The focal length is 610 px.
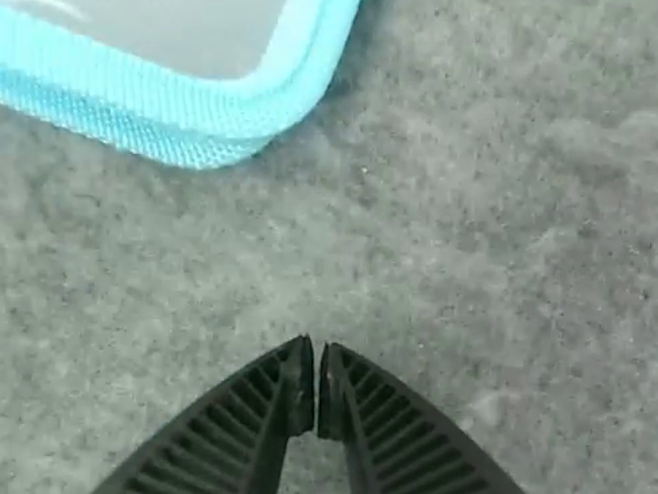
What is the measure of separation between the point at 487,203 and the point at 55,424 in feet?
0.35

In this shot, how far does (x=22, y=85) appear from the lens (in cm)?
12.0

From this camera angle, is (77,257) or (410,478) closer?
(410,478)

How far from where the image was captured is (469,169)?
14.5cm

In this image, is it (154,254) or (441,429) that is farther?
(154,254)

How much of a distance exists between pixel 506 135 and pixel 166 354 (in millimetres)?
94

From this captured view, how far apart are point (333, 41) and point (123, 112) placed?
45 mm

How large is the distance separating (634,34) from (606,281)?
64 mm

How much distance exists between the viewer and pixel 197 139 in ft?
0.41

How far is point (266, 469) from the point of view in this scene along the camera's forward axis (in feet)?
0.33

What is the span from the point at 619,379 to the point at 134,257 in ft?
0.38

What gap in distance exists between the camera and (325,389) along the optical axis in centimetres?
12.0

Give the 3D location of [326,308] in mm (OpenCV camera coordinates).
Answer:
(0, 14, 138)

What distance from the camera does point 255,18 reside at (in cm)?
14.4

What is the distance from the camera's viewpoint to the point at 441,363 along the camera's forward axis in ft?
0.46

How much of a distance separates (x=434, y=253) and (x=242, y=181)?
47 millimetres

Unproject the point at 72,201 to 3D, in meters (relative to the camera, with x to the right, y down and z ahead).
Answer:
(-0.055, -0.010, 0.135)

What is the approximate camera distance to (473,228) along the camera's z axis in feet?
0.47

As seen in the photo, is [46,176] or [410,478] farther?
[46,176]

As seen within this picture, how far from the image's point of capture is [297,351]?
0.12 m

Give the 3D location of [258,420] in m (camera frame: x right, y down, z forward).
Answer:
(-0.012, 0.029, 0.103)
